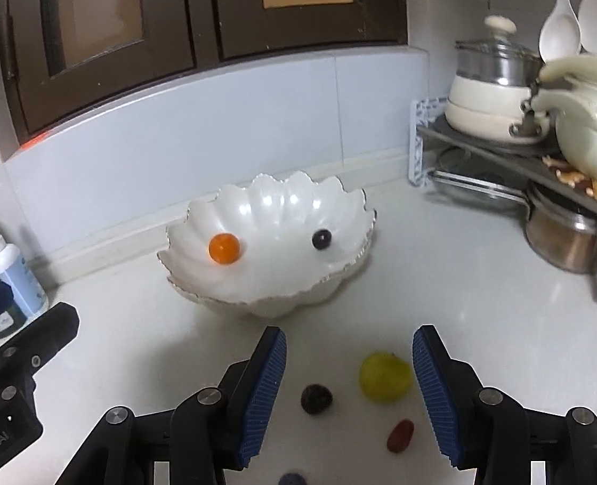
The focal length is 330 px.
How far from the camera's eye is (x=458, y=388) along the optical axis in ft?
0.230

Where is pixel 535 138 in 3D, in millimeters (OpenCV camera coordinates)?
(333, -154, 362)

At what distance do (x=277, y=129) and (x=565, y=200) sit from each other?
442 millimetres

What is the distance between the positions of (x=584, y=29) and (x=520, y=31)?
12.3cm

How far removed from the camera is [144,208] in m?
0.514

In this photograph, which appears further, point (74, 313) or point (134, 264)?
point (134, 264)

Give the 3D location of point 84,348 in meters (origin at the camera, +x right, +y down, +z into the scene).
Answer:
(-0.308, 0.144, 0.375)

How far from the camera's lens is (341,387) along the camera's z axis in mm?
292

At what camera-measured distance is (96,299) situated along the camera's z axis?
17.97 inches

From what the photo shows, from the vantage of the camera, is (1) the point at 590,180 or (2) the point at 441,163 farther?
(2) the point at 441,163

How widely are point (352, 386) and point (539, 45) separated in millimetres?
504

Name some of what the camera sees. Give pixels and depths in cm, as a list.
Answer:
- dark red oval fruit [400,435]: 22.8 cm
- small orange round fruit [224,248]: 44.9 cm
- blueberry [292,484]: 20.9 cm
- dark purple fruit [316,399]: 26.5 cm
- yellow-green round fruit [385,379]: 24.9 cm
- small dark round berry [321,239]: 44.7 cm

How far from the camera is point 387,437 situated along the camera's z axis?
0.788 ft

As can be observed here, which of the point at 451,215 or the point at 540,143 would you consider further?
the point at 451,215

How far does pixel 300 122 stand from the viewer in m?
0.520

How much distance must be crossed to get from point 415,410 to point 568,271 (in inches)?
12.02

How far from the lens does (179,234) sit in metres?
0.456

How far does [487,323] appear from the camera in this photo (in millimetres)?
315
